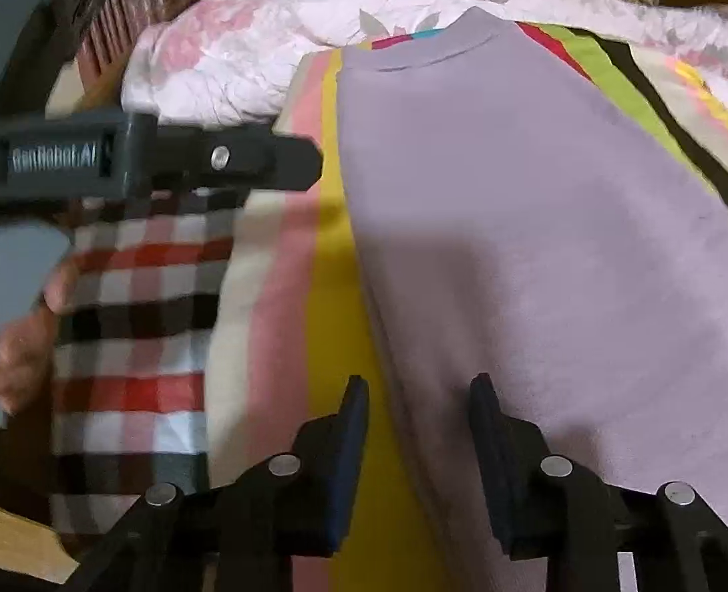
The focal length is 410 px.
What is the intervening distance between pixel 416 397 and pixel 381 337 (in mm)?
28

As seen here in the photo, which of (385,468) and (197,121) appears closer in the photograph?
(385,468)

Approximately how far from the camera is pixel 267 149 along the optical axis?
0.120 meters

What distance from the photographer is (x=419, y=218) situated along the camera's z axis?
175 mm

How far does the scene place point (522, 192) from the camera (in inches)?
6.90

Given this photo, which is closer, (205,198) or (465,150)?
(465,150)

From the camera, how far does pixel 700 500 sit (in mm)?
52

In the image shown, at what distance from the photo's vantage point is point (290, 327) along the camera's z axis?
159 millimetres

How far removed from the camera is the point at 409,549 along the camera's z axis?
0.321 ft

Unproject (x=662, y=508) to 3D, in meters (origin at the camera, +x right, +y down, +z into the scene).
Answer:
(0.054, 0.041, 0.055)

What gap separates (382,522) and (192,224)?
0.480 metres

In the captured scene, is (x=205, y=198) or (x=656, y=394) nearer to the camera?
(x=656, y=394)

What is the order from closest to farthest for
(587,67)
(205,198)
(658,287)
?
(658,287)
(587,67)
(205,198)

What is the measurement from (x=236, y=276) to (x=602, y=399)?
0.164 meters

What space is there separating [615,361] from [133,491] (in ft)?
1.226

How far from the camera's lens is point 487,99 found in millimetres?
222

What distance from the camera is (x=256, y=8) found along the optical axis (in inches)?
22.09

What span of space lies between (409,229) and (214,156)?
0.089m

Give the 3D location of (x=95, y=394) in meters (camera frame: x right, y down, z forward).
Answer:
(-0.282, 0.101, 0.354)

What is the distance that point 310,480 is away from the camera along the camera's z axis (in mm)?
76

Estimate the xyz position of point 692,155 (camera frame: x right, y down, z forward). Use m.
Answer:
(0.222, -0.097, 0.204)

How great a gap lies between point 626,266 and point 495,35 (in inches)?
8.63

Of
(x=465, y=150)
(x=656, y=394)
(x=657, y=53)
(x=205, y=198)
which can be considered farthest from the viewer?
(x=205, y=198)
